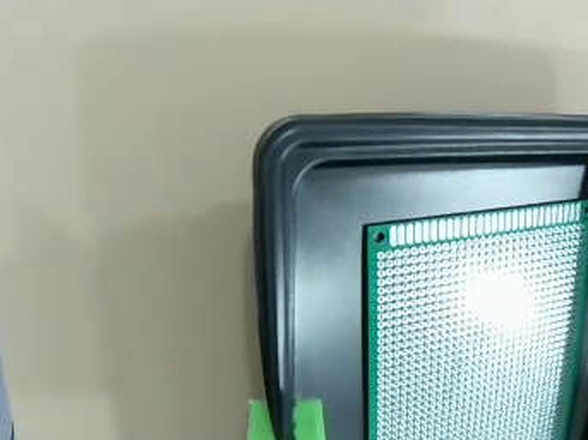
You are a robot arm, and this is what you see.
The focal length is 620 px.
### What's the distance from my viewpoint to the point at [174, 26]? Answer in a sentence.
I'd estimate 5.9 inches.

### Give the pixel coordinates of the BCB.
[479, 360]

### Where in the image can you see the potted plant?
I can't find the potted plant in this picture.

